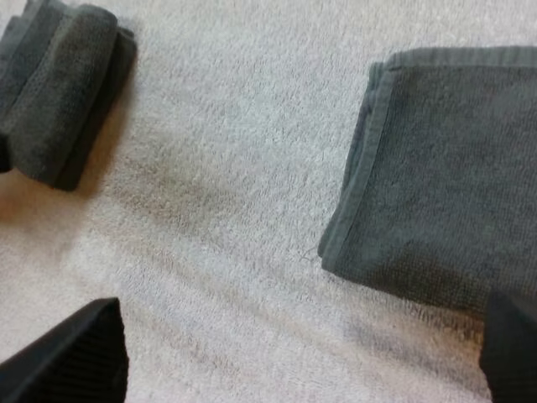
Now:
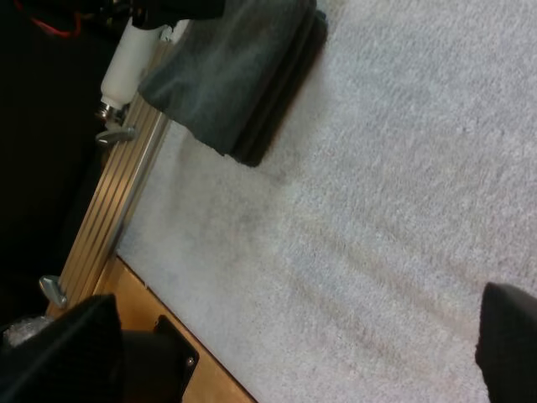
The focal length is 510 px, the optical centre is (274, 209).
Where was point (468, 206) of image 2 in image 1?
[282, 210]
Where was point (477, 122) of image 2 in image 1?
[283, 133]
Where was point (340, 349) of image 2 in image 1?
[175, 369]
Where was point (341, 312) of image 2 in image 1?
[173, 331]
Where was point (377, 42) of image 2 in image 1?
[187, 60]
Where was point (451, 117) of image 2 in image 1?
[260, 129]
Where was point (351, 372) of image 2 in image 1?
[187, 390]
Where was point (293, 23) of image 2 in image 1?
[99, 40]
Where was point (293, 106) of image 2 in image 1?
[109, 125]
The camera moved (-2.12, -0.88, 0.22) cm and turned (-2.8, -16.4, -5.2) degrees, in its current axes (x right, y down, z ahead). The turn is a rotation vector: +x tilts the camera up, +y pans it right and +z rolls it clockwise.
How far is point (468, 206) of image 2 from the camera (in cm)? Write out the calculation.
Same point in image 1: (282, 210)
Lens distortion: small
Without the rotation = (282, 210) rotated by (2.8, 16.4, 5.2) degrees = (434, 192)
Parallax in x = 434 - 468 = -34 px
Pixels from centre = 434 - 274 = 160 px
Depth = (focal length * move right - pixels from centre * move ahead) / parallax = (510 * (-2.12) - 160 * 0.22) / (-34) = (-1081.2 - 35.2) / (-34) = -1116.4 / (-34) = 32.8 cm
